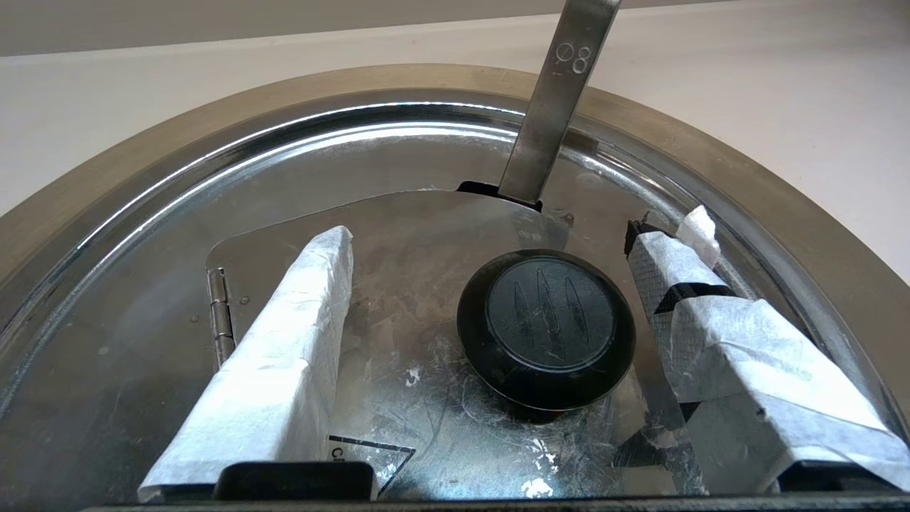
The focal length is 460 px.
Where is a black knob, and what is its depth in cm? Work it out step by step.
Position in the image: (544, 315)
Opposite edges: (483, 266), (608, 391)
Apparent span = √((608 - 483)² + (391 - 266)²) = 177 px
Physical span ≈ 4.2 cm
Depth = focal length · physical span / apparent span = 460 · 4.2 / 177 = 10.9 cm
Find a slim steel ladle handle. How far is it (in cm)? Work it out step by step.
Position in the image: (557, 97)
Opposite edges: (535, 87), (576, 104)
Apparent span = √((576 - 535)² + (104 - 87)²) = 44 px
Physical span ≈ 1.4 cm
Depth = focal length · physical span / apparent span = 460 · 1.4 / 44 = 14.6 cm
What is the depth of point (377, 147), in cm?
17.8
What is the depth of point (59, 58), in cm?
21.3
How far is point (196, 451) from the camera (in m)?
0.06
